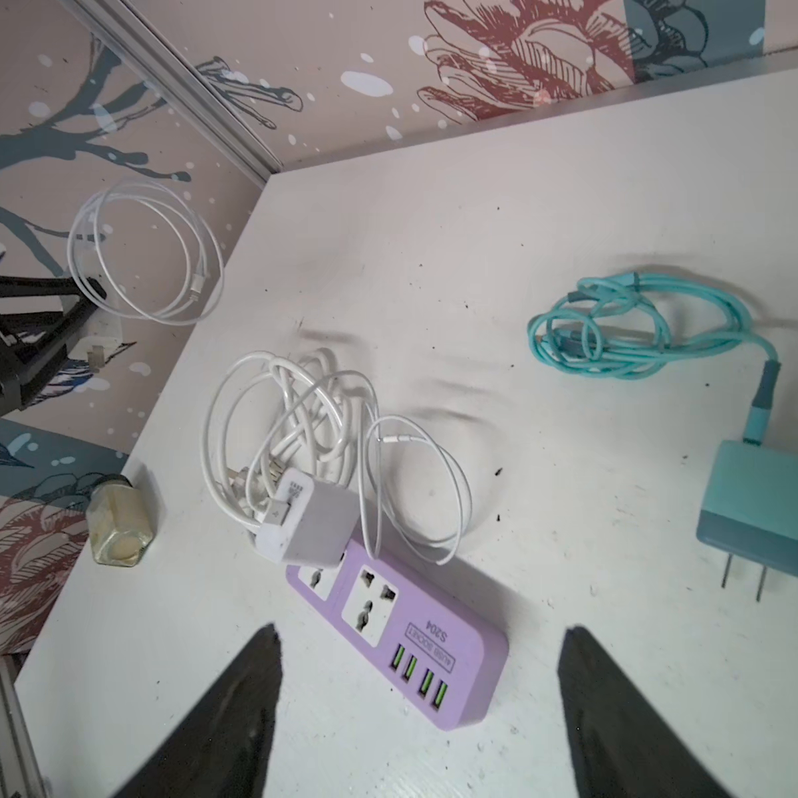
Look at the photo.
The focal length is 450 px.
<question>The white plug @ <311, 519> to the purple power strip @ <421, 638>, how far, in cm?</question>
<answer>Roughly 9.0 cm.</answer>
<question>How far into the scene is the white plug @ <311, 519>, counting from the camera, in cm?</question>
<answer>I'd estimate 27.1 cm.</answer>
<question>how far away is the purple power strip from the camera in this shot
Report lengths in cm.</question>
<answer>Depth: 24.9 cm.</answer>
